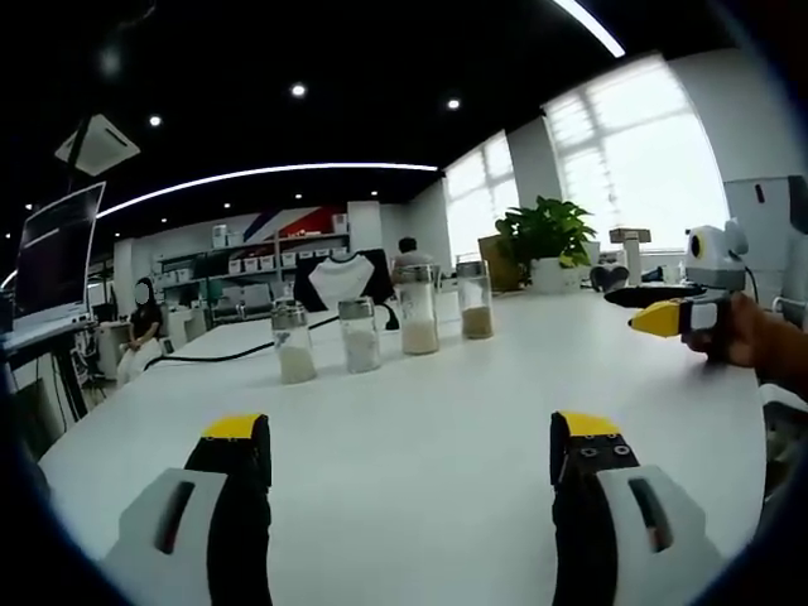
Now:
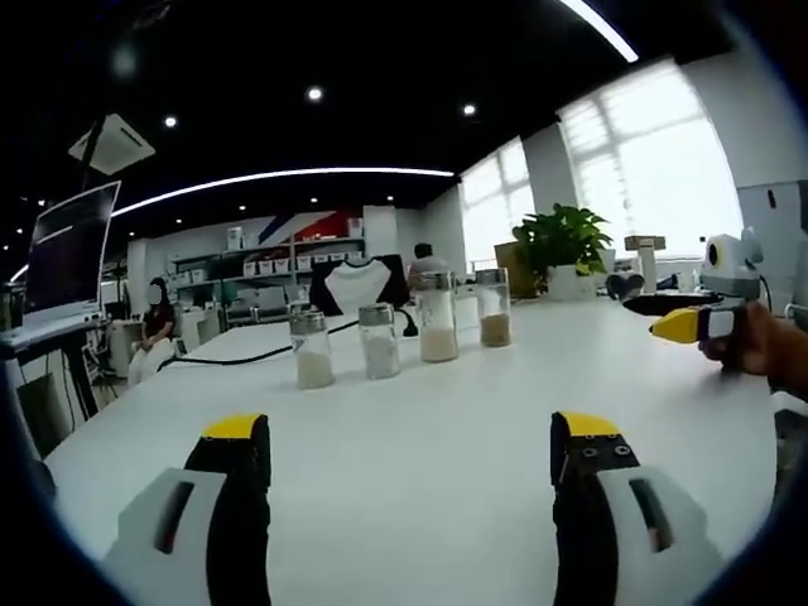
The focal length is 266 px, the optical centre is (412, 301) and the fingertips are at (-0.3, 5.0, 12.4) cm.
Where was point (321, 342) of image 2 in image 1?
[303, 337]
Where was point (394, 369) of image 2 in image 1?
[375, 362]
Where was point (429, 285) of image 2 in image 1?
[409, 278]
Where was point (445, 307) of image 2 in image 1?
[425, 300]
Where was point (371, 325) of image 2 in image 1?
[352, 318]
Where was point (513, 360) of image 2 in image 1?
[496, 352]
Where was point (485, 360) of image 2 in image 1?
[467, 352]
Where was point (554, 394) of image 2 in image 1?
[541, 388]
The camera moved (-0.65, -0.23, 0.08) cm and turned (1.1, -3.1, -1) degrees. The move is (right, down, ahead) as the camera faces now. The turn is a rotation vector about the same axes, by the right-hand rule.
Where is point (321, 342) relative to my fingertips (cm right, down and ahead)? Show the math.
Same point in image 1: (303, 337)
Lens distortion: small
Corrected for the turn = (303, 337) rotated by (-1.1, 3.1, 1) degrees = (319, 340)
Shift in x = 319 - 321 = -2 px, too small to triangulate
Depth ~ 28.3 cm
Right of the camera ~ -10.1 cm
Down from the camera ~ 4.6 cm
Offset = (right, down, depth) - fingertips = (-10.1, 4.6, 28.3) - (-0.3, 5.0, 12.4) = (-9.8, -0.4, 15.9) cm
Between the fingers? no
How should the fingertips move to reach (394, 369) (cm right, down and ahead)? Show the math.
Same point in image 1: (375, 362)
Lens distortion: small
Corrected for the turn = (375, 362) rotated by (-1.1, 3.1, 1) degrees = (388, 366)
Shift in x = 388 - 394 = -6 px, too small to triangulate
Depth ~ 31.1 cm
Right of the camera ~ -2.1 cm
Down from the camera ~ 8.2 cm
Offset = (right, down, depth) - fingertips = (-2.1, 8.2, 31.1) - (-0.3, 5.0, 12.4) = (-1.8, 3.2, 18.7) cm
Between the fingers? no
